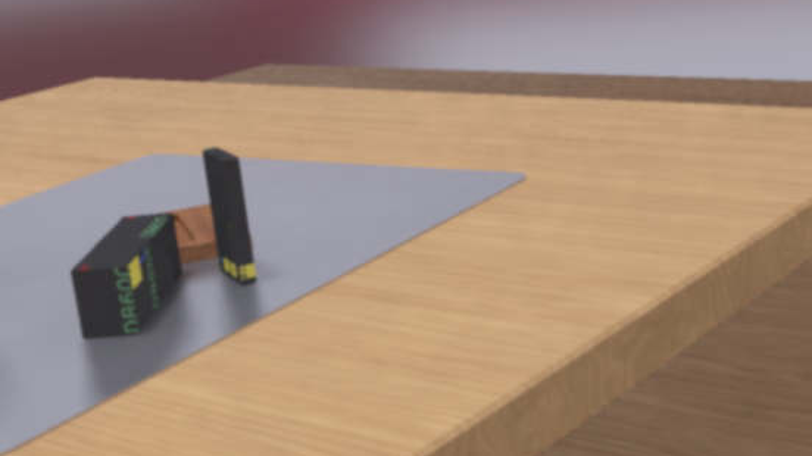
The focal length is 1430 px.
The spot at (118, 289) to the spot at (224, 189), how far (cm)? 6.8
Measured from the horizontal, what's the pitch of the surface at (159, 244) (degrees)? 90
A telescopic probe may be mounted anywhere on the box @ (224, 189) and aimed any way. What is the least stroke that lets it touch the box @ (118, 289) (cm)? 1.7
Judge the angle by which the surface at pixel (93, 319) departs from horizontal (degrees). 90
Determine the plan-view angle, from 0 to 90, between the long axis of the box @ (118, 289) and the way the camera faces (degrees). 6
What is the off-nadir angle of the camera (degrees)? 74
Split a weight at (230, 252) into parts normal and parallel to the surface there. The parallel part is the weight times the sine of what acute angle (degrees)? 89
